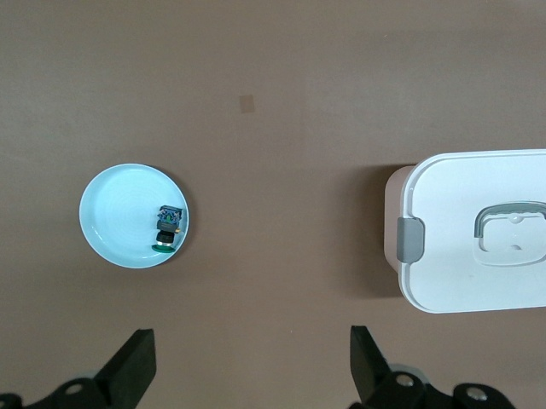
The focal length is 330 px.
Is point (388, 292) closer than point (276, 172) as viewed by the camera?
No

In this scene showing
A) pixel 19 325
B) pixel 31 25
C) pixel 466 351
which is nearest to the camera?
pixel 31 25

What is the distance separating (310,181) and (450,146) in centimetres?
26.4

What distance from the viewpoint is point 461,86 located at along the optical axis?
58.1 centimetres

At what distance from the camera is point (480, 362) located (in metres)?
0.673

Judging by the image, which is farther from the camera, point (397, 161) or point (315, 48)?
point (397, 161)

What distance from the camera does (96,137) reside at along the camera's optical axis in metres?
0.557

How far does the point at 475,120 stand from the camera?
0.592 m

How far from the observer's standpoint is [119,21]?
0.530m

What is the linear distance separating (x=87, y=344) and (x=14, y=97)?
0.453m

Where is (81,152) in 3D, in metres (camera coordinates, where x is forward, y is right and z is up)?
(0.560, -0.332, 0.096)

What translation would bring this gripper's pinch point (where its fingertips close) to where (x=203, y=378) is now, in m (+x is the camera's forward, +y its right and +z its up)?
(0.477, -0.131, -0.272)

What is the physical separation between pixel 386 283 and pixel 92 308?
0.552 meters

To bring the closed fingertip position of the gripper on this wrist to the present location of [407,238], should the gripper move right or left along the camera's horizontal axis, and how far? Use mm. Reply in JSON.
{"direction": "right", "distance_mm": 194}

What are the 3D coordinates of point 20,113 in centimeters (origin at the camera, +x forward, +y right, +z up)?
(54.3, -42.4, 15.7)

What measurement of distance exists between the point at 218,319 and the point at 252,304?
7.1 centimetres

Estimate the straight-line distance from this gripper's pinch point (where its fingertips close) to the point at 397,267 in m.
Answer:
0.378

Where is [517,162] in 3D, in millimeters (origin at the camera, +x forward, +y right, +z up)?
(454, 335, 64)

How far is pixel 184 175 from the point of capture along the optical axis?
0.577 m

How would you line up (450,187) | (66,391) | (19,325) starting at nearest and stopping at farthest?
(66,391) < (450,187) < (19,325)

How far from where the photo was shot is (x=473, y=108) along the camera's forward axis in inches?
23.17

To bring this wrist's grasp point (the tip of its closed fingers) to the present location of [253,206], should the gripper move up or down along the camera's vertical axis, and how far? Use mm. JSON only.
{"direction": "up", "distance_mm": 65}

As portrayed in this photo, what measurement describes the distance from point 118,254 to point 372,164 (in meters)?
0.484

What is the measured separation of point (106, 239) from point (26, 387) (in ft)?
1.088

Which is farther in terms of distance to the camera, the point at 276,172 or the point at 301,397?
the point at 301,397

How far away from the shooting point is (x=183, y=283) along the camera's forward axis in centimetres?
60.9

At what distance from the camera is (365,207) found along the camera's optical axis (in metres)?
0.606
